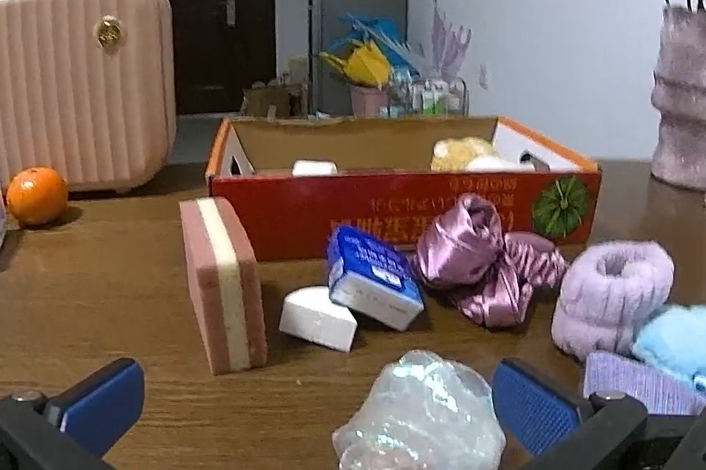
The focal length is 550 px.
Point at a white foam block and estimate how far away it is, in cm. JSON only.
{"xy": [312, 319], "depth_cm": 31.4}
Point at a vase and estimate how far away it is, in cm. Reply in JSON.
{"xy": [702, 48], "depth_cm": 53.7}
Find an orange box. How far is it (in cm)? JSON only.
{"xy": [385, 190], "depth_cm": 40.7}
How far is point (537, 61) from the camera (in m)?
1.500
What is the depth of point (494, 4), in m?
1.770
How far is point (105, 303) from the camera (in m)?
0.363
